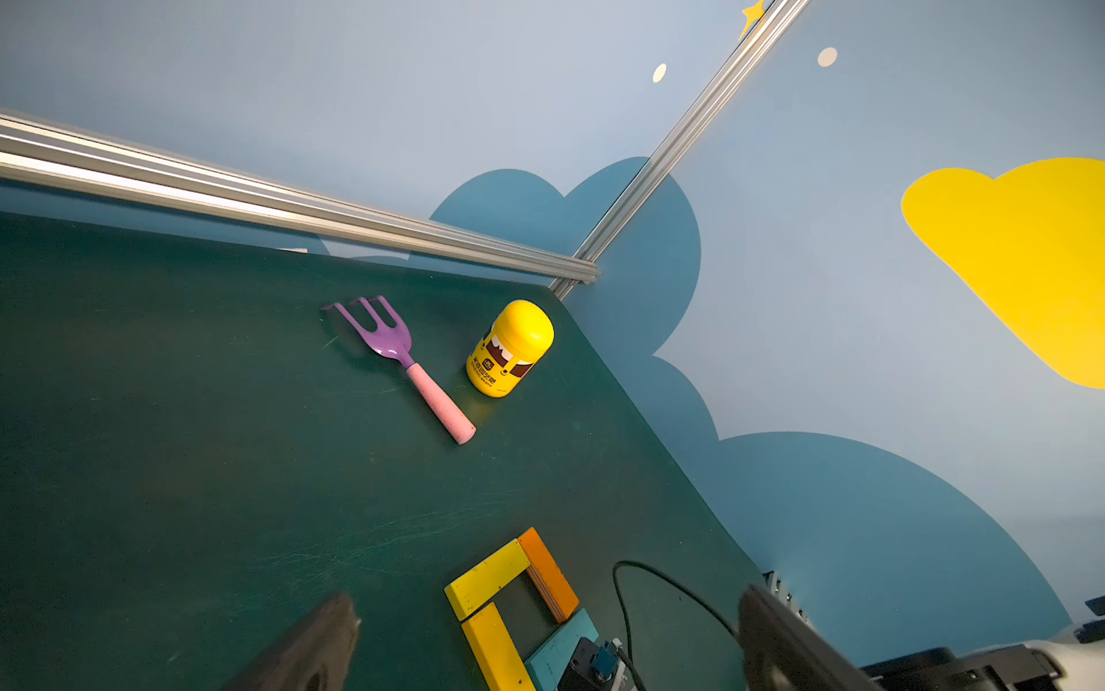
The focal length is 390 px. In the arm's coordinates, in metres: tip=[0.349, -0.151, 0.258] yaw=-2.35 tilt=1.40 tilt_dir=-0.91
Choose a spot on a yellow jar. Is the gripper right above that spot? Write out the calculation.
Yellow jar: pixel (511, 349)
Spot straight below the gripper: below the image
Error right in the image ~ 0.068 m
Error up in the image ~ 0.321 m
Image right, in the arm's axes = (cos(yaw), sin(yaw)) = (cos(-2.35), sin(-2.35)) = (-0.703, -0.711)
Image up, in the arm's axes = (-sin(yaw), cos(yaw)) = (0.711, -0.703)
Move = error right * image right + error up * image up = 0.068 * (-0.703, -0.711) + 0.321 * (0.711, -0.703) = (0.180, -0.274) m
Goal = tip + move = (0.349, -0.151) + (0.180, -0.274) = (0.529, -0.425) m
Length of the move = sqrt(0.180**2 + (-0.274)**2) = 0.328 m
Lined up (within 0.02 m)? 0.328 >= 0.02, so no
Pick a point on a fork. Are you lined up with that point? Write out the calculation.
Fork: pixel (391, 343)
Spot straight below the gripper: below the image
Error right in the image ~ -0.049 m
Error up in the image ~ 0.303 m
Image right, in the arm's axes = (cos(yaw), sin(yaw)) = (cos(-2.35), sin(-2.35)) = (-0.703, -0.711)
Image up, in the arm's axes = (-sin(yaw), cos(yaw)) = (0.711, -0.703)
Move = error right * image right + error up * image up = -0.049 * (-0.703, -0.711) + 0.303 * (0.711, -0.703) = (0.250, -0.178) m
Goal = tip + move = (0.349, -0.151) + (0.250, -0.178) = (0.599, -0.329) m
Length of the move = sqrt(0.250**2 + (-0.178)**2) = 0.307 m
Lined up (within 0.02 m)? 0.307 >= 0.02, so no
